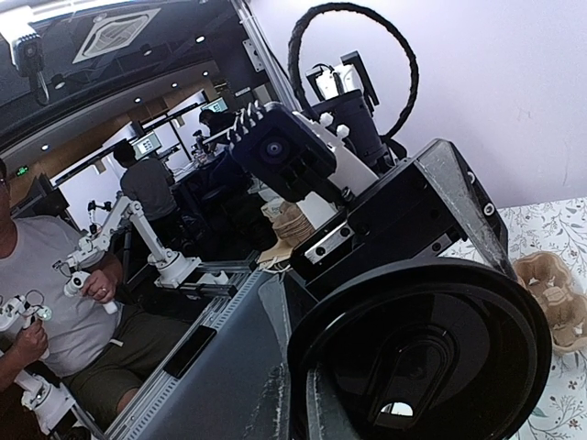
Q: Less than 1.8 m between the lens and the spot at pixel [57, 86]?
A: nope
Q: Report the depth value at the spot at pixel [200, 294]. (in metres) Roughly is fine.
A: Roughly 0.93 m.
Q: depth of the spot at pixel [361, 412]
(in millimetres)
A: It's about 99 mm away.
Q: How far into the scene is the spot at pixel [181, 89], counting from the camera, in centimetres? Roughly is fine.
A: 420 cm, roughly.
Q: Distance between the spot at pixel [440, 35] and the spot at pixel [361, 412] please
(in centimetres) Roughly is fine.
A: My estimate is 73 cm.
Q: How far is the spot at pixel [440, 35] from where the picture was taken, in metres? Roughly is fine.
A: Around 0.56 m.
